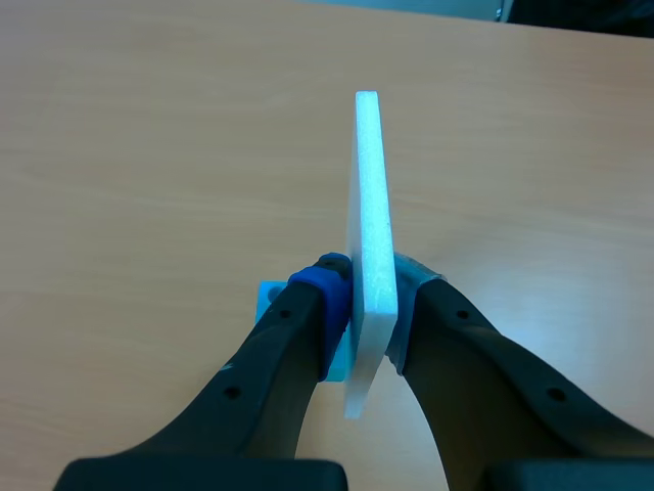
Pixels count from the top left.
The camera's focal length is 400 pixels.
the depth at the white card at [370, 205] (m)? It's roughly 0.092 meters from the lens.
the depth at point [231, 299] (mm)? Approximately 190 millimeters.
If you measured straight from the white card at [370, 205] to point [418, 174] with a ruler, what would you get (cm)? Somewhere around 16.1 centimeters.
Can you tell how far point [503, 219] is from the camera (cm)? It's about 22.7 centimeters away.
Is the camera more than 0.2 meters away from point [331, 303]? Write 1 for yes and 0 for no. 0
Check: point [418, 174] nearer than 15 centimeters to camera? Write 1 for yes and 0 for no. 0
